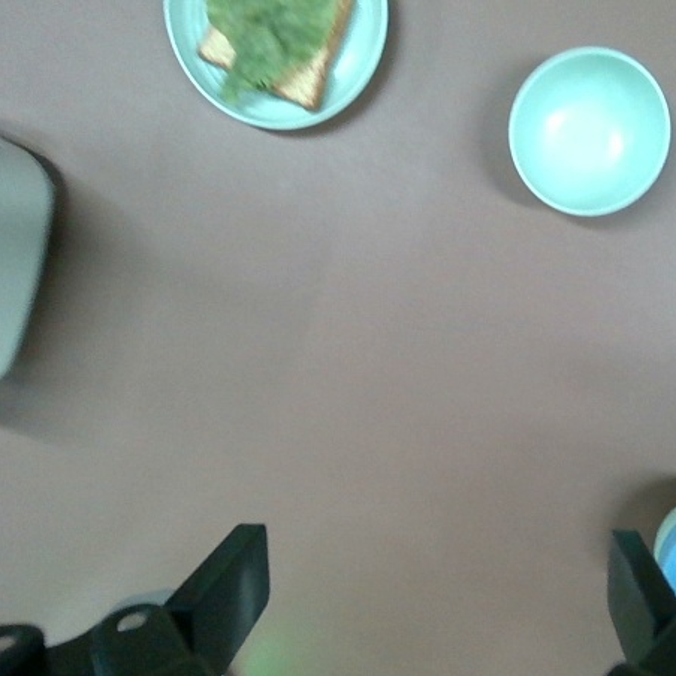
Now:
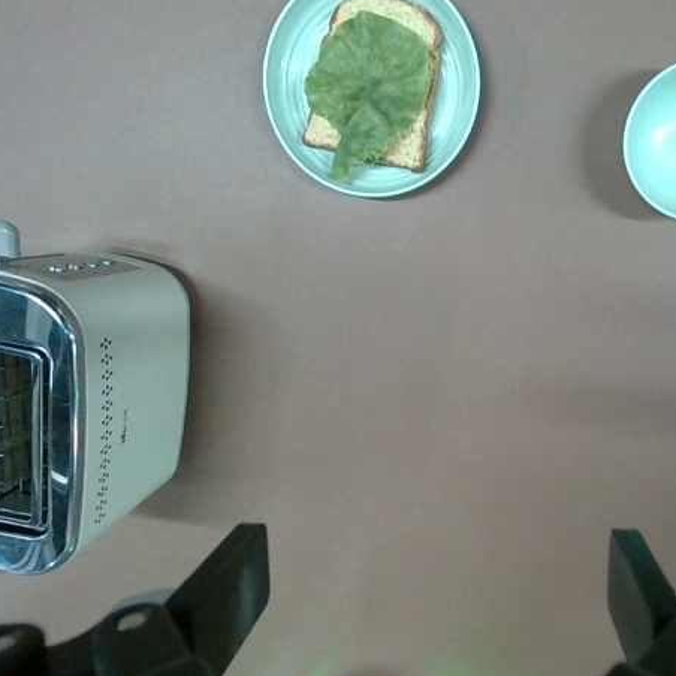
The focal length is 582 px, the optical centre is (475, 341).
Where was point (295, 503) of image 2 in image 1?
[130, 429]
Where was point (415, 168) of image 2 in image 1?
[307, 106]
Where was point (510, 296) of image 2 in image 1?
[384, 257]
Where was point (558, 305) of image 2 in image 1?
[430, 276]
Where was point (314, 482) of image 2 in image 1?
[154, 411]
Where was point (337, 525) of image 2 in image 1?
[169, 461]
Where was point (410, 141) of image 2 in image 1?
[306, 77]
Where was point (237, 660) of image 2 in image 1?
[38, 587]
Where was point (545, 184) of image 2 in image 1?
[437, 151]
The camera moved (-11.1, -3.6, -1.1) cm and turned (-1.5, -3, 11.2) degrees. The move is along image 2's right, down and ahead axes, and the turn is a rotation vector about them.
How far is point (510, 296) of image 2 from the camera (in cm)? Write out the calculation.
In image 1: (384, 257)
Lens distortion: small
Corrected for the turn = (384, 257) rotated by (1.5, 3, -11.2) degrees = (399, 258)
Disparity in x = 399 - 510 = -111 px
Pixels from centre = 399 - 475 = -76 px
Depth = (focal length · move right - pixels from centre · move ahead) / disparity = (582 · (-11.1) - (-76) · (-1.1)) / (-111) = (-6460.2 - 83.6) / (-111) = -6543.8 / (-111) = 59.0 cm
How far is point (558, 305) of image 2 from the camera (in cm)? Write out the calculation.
In image 1: (430, 276)
Lens distortion: small
Corrected for the turn = (430, 276) rotated by (1.5, 3, -11.2) degrees = (447, 268)
Disparity in x = 447 - 558 = -111 px
Pixels from centre = 447 - 475 = -28 px
Depth = (focal length · move right - pixels from centre · move ahead) / disparity = (582 · (-11.1) - (-28) · (-1.1)) / (-111) = (-6460.2 - 30.8) / (-111) = -6491 / (-111) = 58.5 cm
